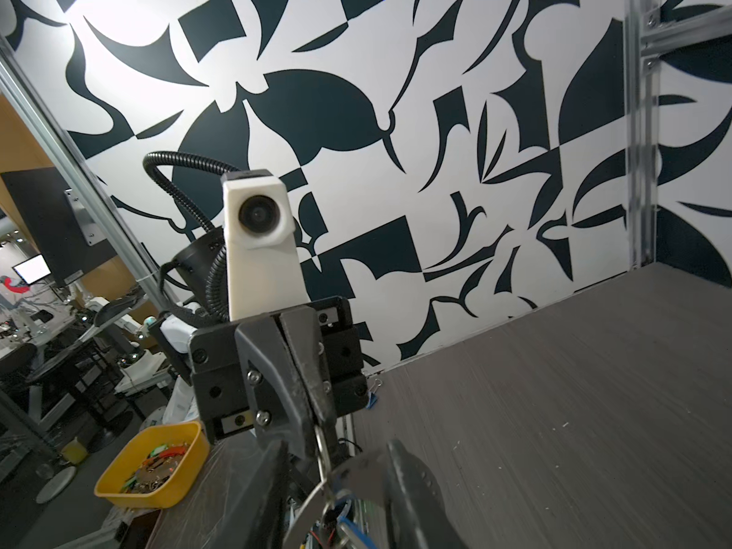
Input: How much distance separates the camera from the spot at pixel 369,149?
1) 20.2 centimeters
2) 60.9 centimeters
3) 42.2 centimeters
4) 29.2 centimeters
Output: 2)
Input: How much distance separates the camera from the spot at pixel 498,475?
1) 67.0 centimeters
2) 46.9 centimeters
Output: 2)
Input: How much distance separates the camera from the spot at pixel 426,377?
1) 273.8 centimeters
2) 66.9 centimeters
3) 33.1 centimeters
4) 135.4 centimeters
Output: 2)
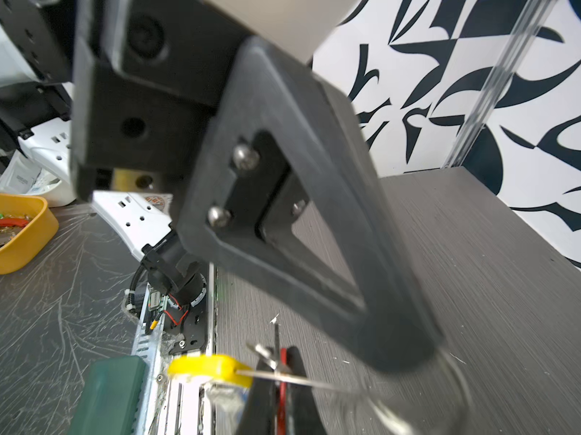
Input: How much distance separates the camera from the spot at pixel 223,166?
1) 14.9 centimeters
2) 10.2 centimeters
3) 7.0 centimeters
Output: 3)
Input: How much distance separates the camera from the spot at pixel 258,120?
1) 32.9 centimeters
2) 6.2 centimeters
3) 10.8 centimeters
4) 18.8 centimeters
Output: 2)
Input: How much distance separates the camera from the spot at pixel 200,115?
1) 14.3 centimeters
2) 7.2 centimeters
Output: 2)
